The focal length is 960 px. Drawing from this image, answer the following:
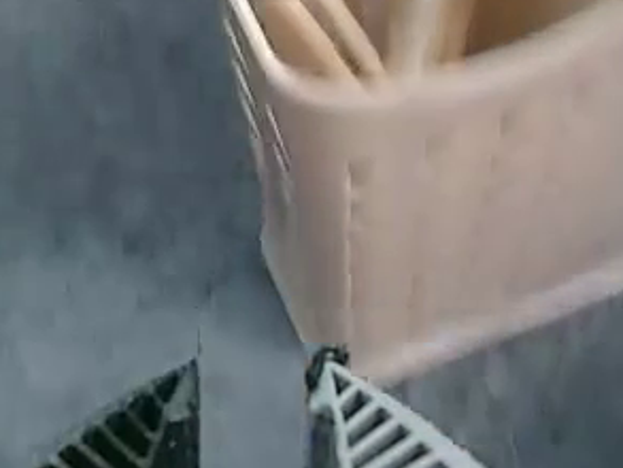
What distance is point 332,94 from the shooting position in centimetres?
16.4

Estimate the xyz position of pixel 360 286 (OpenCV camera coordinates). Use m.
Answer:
(0.012, 0.013, 0.236)

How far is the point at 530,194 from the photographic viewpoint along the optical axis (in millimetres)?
224

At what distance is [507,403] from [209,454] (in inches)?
3.62

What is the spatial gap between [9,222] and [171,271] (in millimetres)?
65

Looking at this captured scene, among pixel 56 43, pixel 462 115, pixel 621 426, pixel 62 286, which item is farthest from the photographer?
pixel 56 43

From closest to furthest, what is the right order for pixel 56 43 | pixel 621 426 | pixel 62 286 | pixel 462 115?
pixel 462 115, pixel 621 426, pixel 62 286, pixel 56 43

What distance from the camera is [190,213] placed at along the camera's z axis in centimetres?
33.6

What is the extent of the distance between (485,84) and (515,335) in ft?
0.498

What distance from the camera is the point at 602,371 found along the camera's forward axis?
30.0 centimetres

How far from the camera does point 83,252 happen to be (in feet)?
1.087

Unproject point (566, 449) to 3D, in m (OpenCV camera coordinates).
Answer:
(0.074, 0.063, 0.289)

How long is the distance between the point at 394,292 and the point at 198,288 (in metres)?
0.095

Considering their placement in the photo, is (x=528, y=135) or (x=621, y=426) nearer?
(x=528, y=135)

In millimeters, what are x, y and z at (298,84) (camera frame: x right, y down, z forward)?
(-2, -26, 165)

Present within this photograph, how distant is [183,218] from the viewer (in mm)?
335

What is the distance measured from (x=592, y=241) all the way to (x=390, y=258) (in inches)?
2.92

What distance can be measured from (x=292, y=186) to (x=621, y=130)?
0.232 feet

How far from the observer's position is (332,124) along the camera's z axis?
0.169 m

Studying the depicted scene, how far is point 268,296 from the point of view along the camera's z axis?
31.8 cm

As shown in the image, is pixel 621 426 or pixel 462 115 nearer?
pixel 462 115

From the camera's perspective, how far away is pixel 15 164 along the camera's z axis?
1.153ft

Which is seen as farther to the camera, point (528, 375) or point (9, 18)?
point (9, 18)
